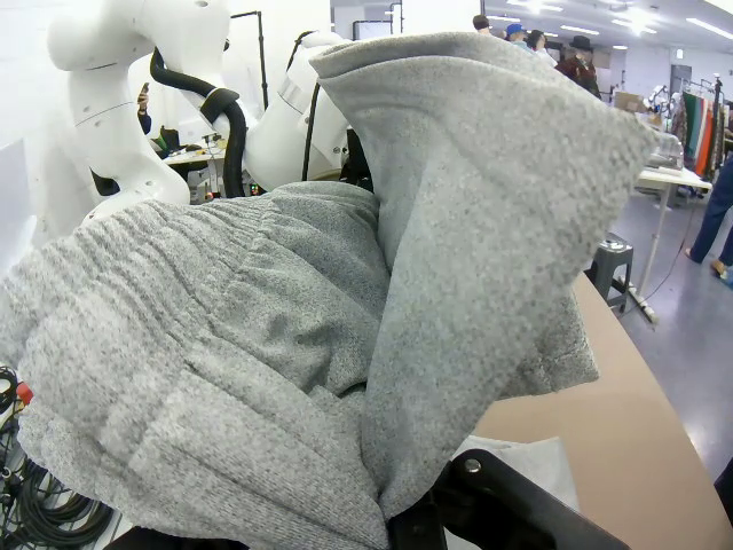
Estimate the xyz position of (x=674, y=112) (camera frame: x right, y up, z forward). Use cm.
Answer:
(359.7, 204.5, 364.8)

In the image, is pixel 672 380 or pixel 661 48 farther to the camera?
pixel 661 48

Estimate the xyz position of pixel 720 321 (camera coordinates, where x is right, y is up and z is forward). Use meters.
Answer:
(2.150, -0.210, 1.879)

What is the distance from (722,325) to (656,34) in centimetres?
500.2

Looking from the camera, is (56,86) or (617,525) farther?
(56,86)

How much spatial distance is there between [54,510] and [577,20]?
22.229ft

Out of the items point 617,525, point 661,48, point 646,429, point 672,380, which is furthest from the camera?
point 661,48

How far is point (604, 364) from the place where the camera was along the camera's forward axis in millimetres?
569

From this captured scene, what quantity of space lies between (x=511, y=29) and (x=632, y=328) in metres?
2.86

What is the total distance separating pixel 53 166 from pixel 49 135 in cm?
23.4

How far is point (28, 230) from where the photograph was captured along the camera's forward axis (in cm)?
74.9

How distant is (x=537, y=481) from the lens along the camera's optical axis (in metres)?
0.41

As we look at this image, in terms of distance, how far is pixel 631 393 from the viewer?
1.673 feet

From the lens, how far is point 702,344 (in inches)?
68.73

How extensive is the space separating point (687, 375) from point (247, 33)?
303.6 centimetres

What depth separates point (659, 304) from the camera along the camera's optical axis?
211.0cm

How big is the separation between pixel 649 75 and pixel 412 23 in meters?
3.81

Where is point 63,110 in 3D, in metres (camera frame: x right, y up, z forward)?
(-2.288, 1.325, 2.334)

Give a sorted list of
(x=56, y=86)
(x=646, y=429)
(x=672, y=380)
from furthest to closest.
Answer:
(x=56, y=86)
(x=672, y=380)
(x=646, y=429)

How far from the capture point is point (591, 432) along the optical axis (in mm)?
464

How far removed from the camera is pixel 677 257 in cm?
257.5

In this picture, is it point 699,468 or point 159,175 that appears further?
point 159,175

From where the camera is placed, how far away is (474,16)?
3.56 meters
